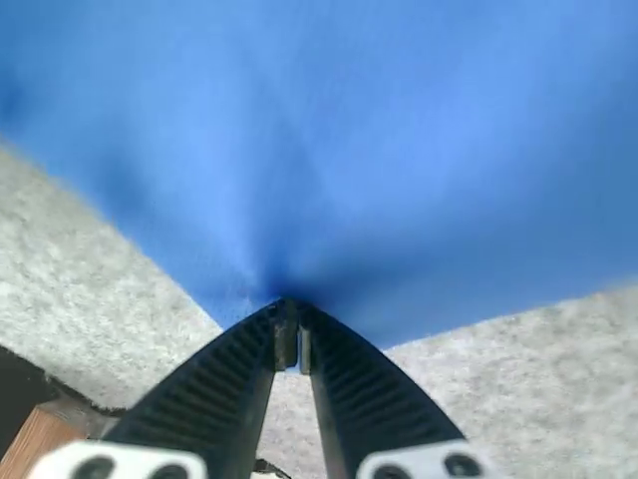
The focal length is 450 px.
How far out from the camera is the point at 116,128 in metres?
0.117

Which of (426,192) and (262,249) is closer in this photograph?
(426,192)

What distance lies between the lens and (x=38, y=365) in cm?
21.4

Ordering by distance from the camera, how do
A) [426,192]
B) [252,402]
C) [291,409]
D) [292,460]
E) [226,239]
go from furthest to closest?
[292,460] → [291,409] → [226,239] → [426,192] → [252,402]

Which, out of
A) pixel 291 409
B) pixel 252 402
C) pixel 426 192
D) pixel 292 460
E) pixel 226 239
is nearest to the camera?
pixel 252 402

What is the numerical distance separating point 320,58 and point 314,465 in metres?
0.225

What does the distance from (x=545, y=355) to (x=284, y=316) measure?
0.096 m

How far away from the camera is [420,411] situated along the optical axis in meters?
0.090

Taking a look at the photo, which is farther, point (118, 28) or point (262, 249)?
point (262, 249)

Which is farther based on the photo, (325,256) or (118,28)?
(325,256)

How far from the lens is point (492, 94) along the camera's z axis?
0.101 m

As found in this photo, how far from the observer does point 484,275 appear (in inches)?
5.19

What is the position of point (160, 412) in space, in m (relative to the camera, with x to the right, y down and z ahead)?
(-0.032, 0.033, 0.086)

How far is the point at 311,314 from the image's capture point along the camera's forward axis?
0.128 m

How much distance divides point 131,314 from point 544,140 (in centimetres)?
15.3

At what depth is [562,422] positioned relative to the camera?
187 millimetres

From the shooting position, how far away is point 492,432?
20.0 cm

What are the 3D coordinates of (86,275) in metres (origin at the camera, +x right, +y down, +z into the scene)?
(-0.086, 0.013, 0.161)

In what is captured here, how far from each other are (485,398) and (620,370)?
0.162ft

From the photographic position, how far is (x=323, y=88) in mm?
102

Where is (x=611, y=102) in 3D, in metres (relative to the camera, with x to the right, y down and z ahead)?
(0.062, -0.030, 0.098)

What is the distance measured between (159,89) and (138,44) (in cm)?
1.1

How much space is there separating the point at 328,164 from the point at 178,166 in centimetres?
4.0
